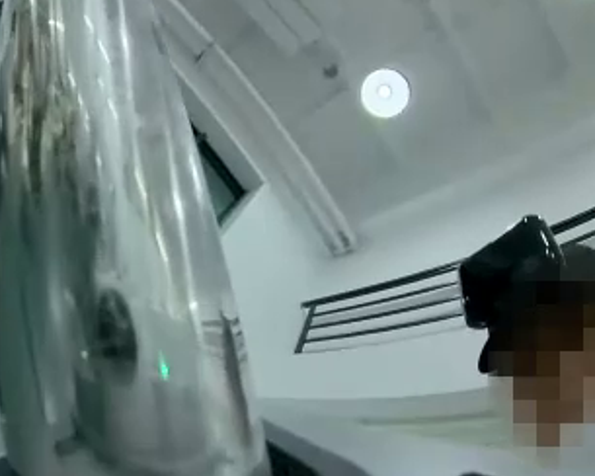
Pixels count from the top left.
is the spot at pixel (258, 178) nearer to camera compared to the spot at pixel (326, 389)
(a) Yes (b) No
b
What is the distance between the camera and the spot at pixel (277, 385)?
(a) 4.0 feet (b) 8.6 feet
b
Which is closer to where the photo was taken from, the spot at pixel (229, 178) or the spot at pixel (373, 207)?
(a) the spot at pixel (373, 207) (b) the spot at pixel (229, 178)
b
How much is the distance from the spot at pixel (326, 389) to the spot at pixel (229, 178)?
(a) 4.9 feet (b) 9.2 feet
b
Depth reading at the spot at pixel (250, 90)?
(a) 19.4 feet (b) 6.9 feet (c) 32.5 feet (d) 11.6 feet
d
